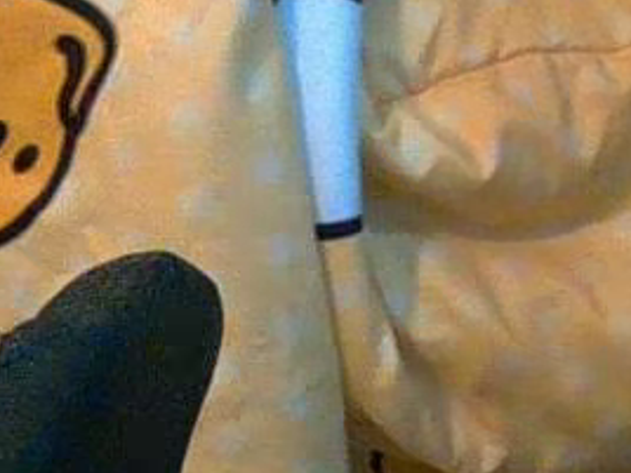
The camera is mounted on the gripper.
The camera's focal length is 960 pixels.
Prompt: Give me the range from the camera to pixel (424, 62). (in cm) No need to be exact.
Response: 34

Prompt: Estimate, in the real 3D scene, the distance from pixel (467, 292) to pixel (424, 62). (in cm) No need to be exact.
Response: 9

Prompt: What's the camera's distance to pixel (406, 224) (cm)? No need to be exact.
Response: 35

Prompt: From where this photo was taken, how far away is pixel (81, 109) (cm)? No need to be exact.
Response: 31

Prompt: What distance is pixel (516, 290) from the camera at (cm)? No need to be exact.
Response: 36

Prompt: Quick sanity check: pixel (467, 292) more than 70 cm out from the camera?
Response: No.

